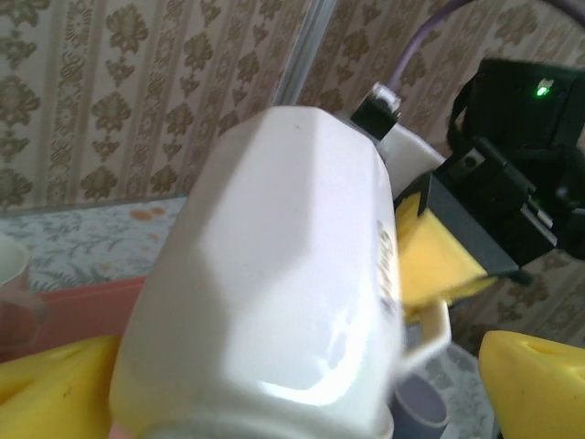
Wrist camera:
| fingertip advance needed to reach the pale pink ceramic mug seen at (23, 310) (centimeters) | 16.5 |
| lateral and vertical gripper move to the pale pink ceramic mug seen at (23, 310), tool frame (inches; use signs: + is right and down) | (-9.2, 5.0) |
